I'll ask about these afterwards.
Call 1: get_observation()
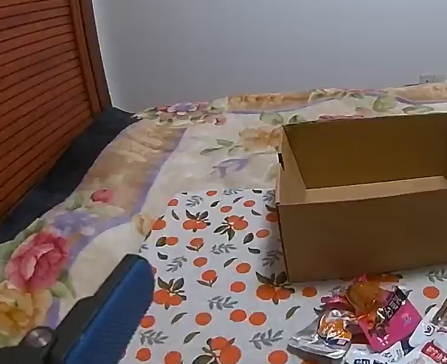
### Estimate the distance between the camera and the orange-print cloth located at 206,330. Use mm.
about 407 mm

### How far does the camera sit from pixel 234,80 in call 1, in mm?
about 1942 mm

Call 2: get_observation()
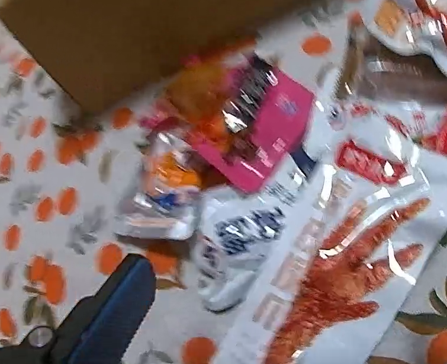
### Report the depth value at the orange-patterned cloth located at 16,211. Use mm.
about 268 mm

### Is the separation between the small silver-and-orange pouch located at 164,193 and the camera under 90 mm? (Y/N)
N

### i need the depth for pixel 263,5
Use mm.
about 243 mm

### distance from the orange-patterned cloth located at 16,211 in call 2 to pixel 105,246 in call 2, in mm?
about 107 mm

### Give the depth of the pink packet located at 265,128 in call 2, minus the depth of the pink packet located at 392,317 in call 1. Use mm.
-137 mm

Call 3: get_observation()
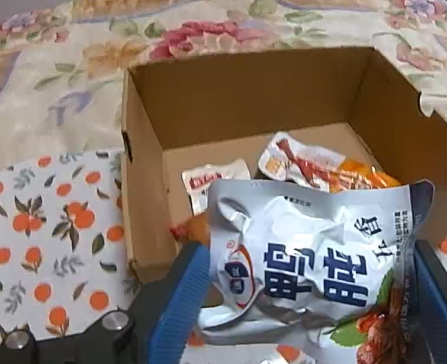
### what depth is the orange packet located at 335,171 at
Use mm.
about 409 mm

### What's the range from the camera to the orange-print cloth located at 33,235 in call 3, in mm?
about 379 mm

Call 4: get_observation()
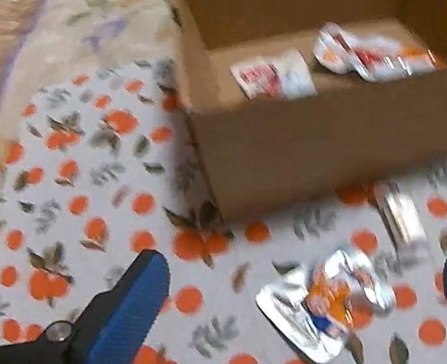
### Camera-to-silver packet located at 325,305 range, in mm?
about 222 mm

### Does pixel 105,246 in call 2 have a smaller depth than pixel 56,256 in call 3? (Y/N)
Y

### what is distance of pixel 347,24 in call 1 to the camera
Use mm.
about 1676 mm

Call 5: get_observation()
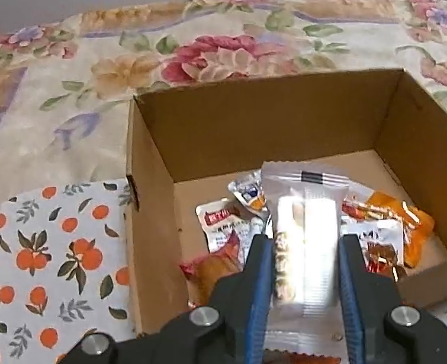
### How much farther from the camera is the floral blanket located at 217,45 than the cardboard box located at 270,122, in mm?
about 336 mm

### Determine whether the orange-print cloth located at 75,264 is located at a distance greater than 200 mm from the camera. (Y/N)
Y

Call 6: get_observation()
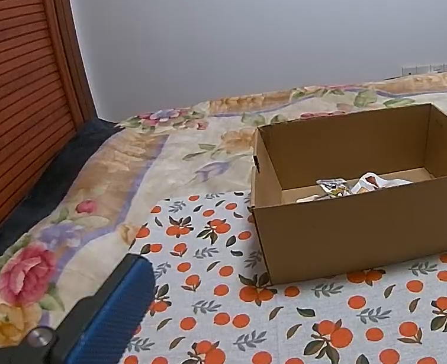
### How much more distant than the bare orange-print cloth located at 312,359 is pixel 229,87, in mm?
about 1615 mm

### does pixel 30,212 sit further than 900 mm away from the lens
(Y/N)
N

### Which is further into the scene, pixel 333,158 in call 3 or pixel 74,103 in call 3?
pixel 74,103 in call 3

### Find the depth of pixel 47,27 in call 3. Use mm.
about 755 mm

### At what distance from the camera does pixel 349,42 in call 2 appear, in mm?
about 226 mm

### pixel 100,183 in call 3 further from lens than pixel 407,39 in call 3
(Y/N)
N

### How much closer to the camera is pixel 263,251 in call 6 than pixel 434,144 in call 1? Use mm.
134 mm

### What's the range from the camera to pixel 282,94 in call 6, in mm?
about 1145 mm

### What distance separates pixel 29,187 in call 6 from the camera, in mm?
about 802 mm

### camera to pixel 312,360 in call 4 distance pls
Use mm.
about 216 mm

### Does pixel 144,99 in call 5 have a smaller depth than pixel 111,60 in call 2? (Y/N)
N

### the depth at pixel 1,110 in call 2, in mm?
about 335 mm

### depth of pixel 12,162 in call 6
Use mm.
about 751 mm

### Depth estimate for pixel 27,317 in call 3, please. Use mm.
about 313 mm

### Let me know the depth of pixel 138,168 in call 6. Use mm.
about 845 mm

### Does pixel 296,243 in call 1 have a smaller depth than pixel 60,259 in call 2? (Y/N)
N

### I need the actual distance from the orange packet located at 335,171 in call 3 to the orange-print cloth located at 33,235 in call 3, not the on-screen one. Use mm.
about 362 mm

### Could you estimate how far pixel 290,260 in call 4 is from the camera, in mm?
about 260 mm

